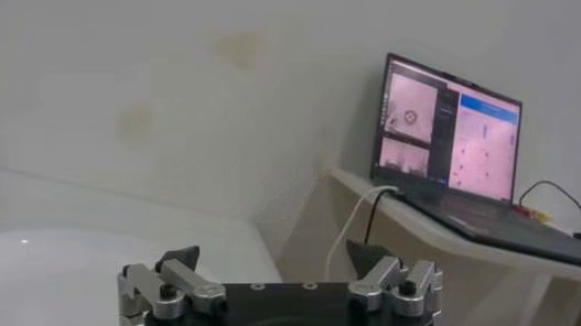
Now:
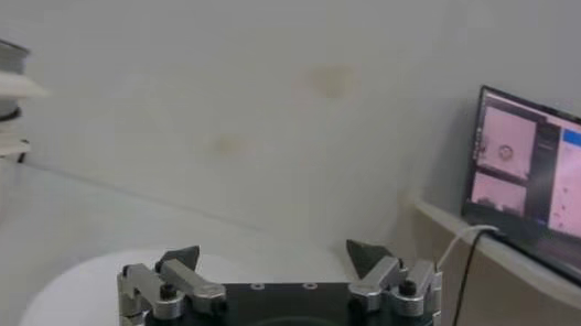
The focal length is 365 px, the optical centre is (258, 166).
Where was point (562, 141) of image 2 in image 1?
[460, 106]
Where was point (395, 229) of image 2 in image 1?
[313, 197]
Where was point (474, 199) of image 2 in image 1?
[382, 163]
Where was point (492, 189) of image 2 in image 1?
[398, 153]
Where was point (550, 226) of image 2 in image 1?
[450, 185]
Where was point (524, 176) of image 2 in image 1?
[427, 139]
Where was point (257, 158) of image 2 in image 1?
[169, 131]
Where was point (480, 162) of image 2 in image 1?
[387, 127]
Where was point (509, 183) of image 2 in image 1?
[414, 146]
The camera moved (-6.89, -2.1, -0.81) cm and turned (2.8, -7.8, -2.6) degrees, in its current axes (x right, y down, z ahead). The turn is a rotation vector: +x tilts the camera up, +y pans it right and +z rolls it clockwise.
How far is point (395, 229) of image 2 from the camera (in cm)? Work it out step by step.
Match in image 1: (313, 197)
Lens distortion: small
Corrected for the turn = (313, 197) rotated by (-2.8, 7.8, 2.6) degrees = (364, 220)
Shift in x = 364 - 395 = -31 px
Pixels from centre = 364 - 258 = 106 px
Depth = (focal length × move right - pixels from centre × move ahead) / shift = (365 × (-6.89) - 106 × (-0.81)) / (-31) = (-2514.85 - (-85.86)) / (-31) = -2428.99 / (-31) = 78.4 cm
